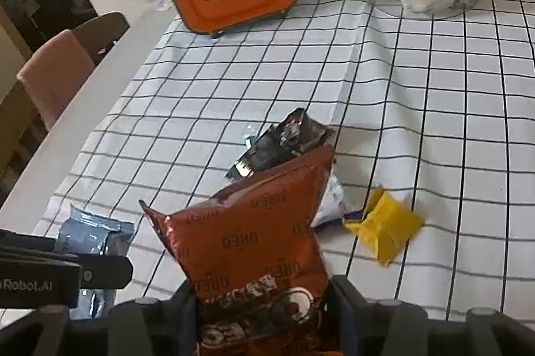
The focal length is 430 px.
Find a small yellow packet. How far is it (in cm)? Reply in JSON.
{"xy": [388, 224], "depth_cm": 36.4}
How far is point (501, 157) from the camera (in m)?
0.39
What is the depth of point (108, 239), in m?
0.22
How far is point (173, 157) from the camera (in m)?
0.52
